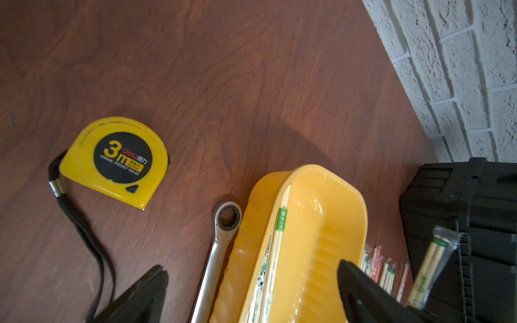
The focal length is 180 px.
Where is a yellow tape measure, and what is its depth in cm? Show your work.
Location: (111, 162)
Edge pixels: (102, 192), (133, 120)
Size in pixels = sqrt((133 - 102)^2 + (192 - 120)^2) = 78 px
True size: about 5.2 cm
Distance from the camera = focal length * true size / size in pixels = 180 * 5.2 / 78 = 12.0 cm
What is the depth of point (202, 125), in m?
0.18
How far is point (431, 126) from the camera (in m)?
0.53
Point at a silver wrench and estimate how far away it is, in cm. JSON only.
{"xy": [221, 246], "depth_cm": 19.1}
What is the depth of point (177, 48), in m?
0.17
